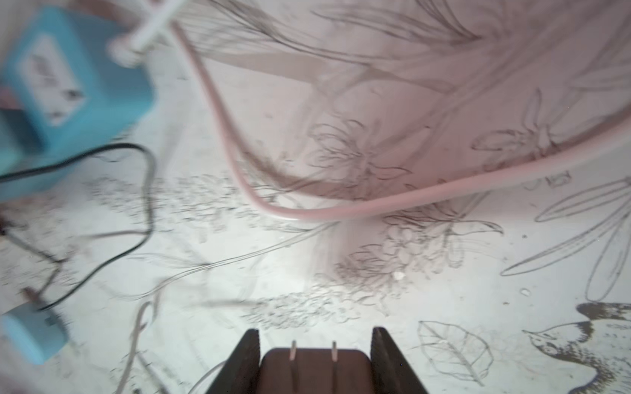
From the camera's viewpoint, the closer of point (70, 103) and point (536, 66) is point (536, 66).
